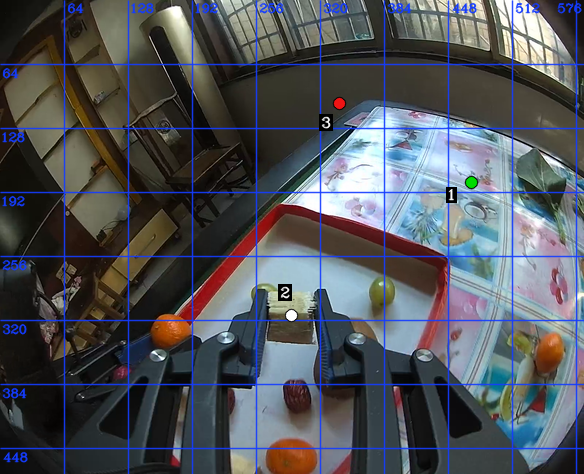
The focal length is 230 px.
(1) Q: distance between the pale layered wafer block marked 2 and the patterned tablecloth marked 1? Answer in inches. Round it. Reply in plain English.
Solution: The direct distance between the pale layered wafer block marked 2 and the patterned tablecloth marked 1 works out to 12 inches.
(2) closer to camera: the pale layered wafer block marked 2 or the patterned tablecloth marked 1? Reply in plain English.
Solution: Of the two, the pale layered wafer block marked 2 and the patterned tablecloth marked 1, the one nearest the camera is the pale layered wafer block.
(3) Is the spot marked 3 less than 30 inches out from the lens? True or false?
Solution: false
